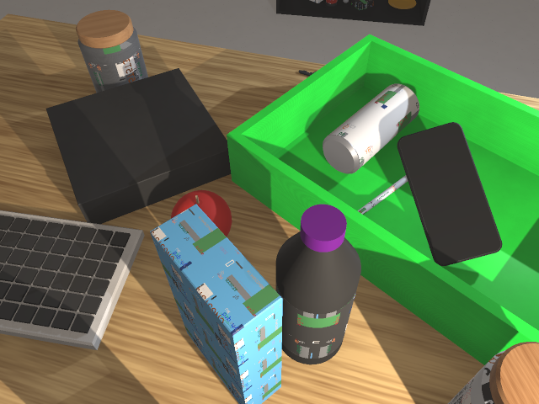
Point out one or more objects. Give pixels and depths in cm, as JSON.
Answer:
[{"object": "bottle", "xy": [317, 285], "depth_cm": 32.3}, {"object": "box", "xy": [223, 305], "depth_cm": 27.8}]

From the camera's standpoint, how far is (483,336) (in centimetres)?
39.6

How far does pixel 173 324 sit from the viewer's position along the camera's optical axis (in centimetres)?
44.9

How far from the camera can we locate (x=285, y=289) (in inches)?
13.32

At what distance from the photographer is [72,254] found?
480 millimetres

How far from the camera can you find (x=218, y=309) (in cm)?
27.6

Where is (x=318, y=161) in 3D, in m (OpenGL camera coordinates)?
(0.060, 0.050, -0.576)

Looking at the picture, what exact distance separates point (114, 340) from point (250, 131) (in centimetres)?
25.3

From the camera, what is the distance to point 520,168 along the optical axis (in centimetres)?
56.4

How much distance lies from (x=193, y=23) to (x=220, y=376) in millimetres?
2240

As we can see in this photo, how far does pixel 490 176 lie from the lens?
0.557 m

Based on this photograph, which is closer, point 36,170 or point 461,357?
point 461,357

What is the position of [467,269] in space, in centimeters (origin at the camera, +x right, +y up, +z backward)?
(20.2, -6.9, -47.8)

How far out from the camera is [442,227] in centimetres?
47.9

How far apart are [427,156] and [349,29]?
1.998 metres

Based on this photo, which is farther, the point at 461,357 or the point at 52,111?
the point at 52,111

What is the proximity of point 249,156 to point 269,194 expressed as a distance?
0.049 m

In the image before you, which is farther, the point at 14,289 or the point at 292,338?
the point at 14,289
